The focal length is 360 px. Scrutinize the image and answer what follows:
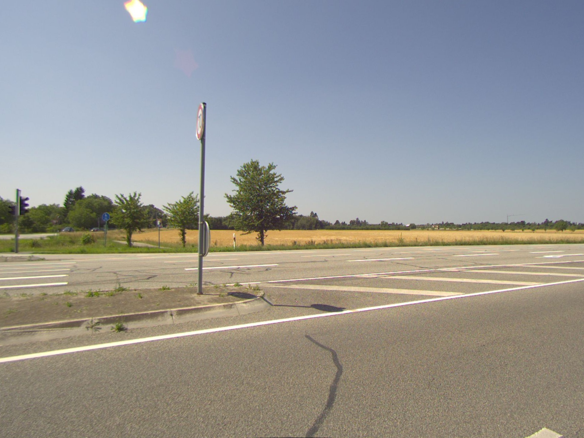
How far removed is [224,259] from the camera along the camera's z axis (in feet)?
42.6

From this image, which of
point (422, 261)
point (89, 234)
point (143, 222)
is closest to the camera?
point (422, 261)

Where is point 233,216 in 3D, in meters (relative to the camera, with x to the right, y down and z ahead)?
(-5.43, -0.26, 33.09)

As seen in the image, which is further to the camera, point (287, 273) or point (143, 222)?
point (143, 222)

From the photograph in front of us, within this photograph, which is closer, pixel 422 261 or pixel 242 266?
pixel 242 266

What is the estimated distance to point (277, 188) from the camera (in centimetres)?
3194

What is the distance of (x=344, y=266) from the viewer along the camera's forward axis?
10.9 metres

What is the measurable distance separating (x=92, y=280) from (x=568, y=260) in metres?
16.1

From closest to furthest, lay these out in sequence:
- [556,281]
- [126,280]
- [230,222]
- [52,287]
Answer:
[52,287] → [126,280] → [556,281] → [230,222]

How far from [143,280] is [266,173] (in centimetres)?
2393

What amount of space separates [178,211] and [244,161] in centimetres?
775

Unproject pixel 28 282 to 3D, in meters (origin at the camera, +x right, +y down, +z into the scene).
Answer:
(-5.62, 1.30, 7.73)

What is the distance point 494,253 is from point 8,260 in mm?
19367

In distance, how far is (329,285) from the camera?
778 centimetres

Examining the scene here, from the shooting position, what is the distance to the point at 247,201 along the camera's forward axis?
30579 millimetres

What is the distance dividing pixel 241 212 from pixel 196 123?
24473 millimetres

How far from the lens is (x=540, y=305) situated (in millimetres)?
6352

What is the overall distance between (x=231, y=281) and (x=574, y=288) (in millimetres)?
7625

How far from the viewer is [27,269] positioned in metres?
9.77

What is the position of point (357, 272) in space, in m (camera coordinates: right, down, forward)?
(1.77, 1.40, 9.77)

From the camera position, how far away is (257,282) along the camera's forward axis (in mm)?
7909

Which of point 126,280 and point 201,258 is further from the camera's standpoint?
point 201,258

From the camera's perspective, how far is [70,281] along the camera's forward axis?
25.7 ft
